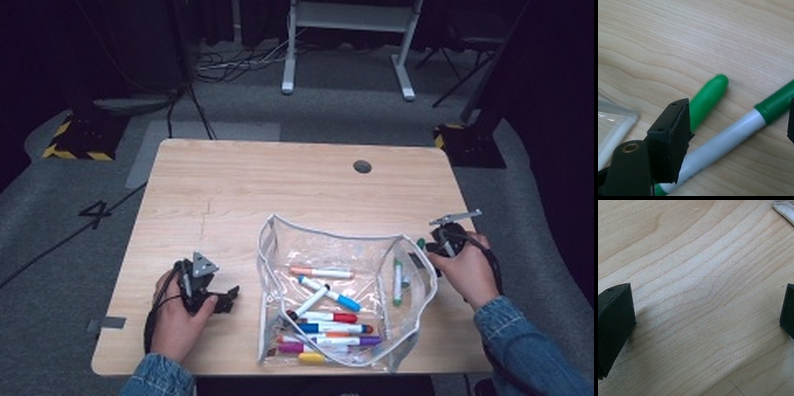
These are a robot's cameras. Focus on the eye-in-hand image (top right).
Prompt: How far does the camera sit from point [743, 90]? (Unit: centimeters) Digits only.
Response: 13.7

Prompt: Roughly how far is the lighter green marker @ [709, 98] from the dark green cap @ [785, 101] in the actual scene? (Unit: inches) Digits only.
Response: 2.1

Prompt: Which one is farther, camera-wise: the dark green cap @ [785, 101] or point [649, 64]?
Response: point [649, 64]

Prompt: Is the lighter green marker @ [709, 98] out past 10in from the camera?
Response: No.

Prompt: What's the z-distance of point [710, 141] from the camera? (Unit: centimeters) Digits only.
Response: 12.2

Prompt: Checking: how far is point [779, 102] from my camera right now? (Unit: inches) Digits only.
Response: 4.6

